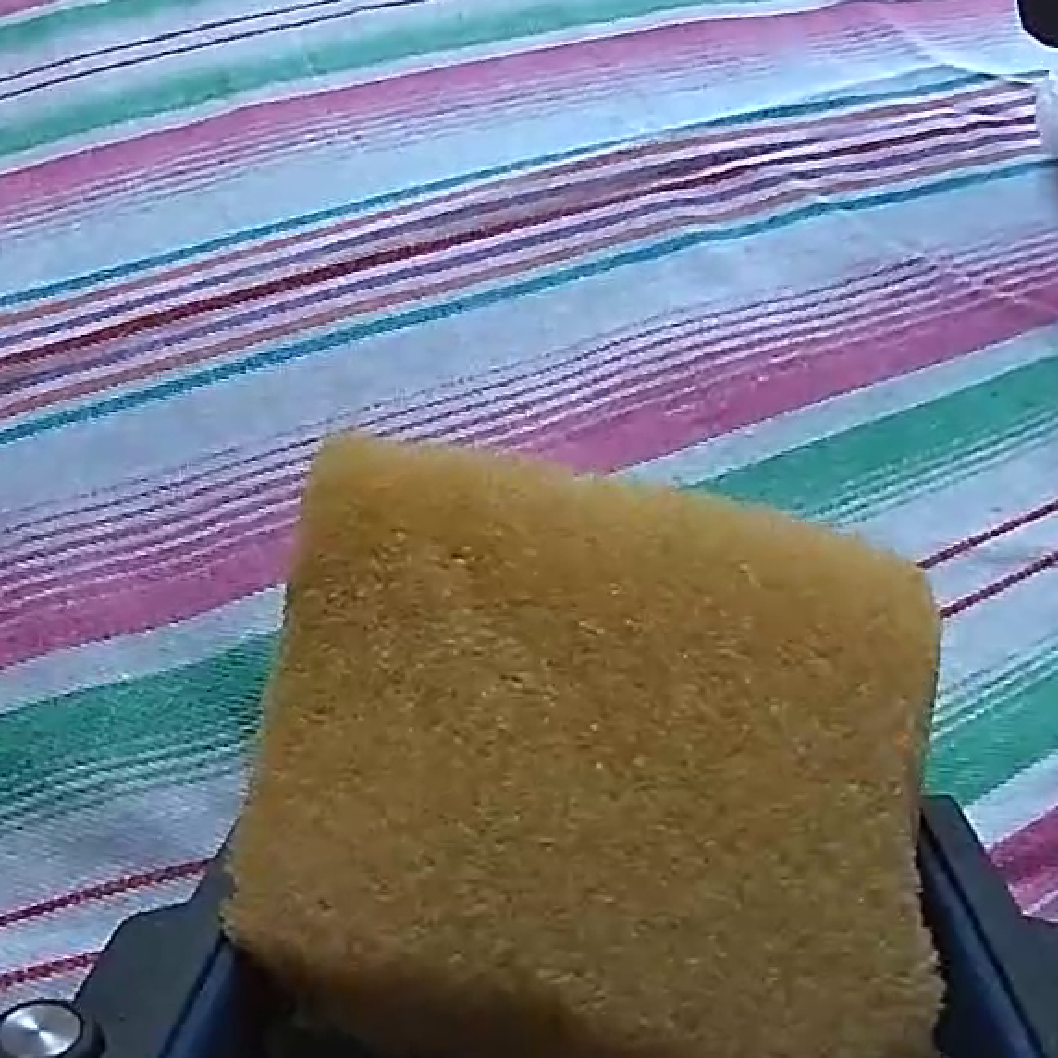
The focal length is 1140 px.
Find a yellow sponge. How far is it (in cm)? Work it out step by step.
Position in the image: (594, 794)
Edges: (258, 731), (910, 865)
Size in the image = √((910 - 258)² + (865 - 731)²) = 666 px
Physical size ≈ 5.7 cm
Depth = focal length · physical size / size in the image = 1140 · 5.7 / 666 = 9.8 cm
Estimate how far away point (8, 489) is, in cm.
14.6
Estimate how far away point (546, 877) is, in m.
0.088
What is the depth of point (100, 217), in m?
0.183
